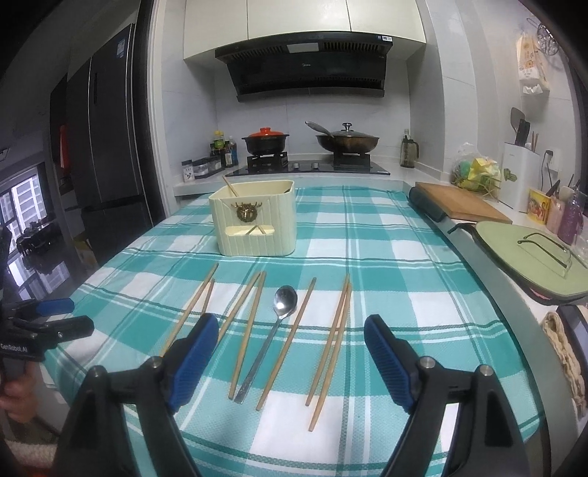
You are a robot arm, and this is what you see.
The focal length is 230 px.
Input: Applying a synthetic depth-of-field filter focused right near the lens, which would lose less detail, the metal spoon seen at (286, 302) or the wok seen at (347, 141)?
Output: the metal spoon
Input: Would the camera flash's light be weaker by the time it reached the metal spoon seen at (286, 302) than at the wok seen at (347, 141)?
Output: no
